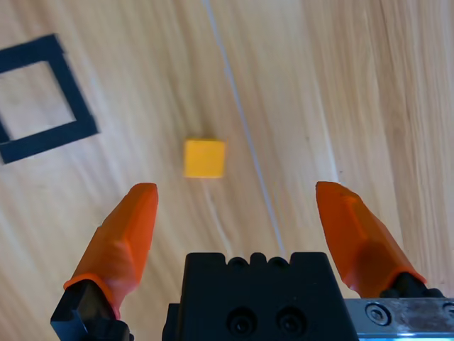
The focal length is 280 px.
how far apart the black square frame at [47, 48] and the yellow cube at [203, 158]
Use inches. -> approximately 7.2 inches
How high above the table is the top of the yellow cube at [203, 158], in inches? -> approximately 1.6 inches
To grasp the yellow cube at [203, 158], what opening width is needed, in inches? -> approximately 1.6 inches
